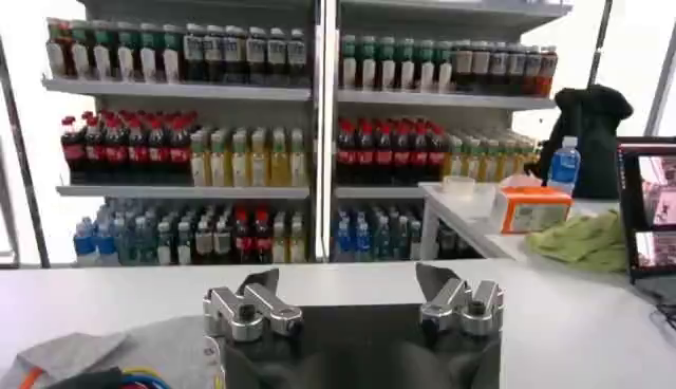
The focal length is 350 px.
more distant: the spot at (145,39) or the shirt at (127,354) - The spot at (145,39)
the spot at (484,247) z distance from camera - 81.8 centimetres
the spot at (18,147) → the spot at (514,216) length - 145.0 centimetres
larger camera distance the spot at (18,147) or the spot at (582,296) - The spot at (18,147)
the spot at (514,216) vs the spot at (596,145) farther - The spot at (596,145)
camera-to-spot at (327,205) distance - 122.8 centimetres
Euclidean the shirt at (127,354)–the spot at (484,247) - 72.5 centimetres
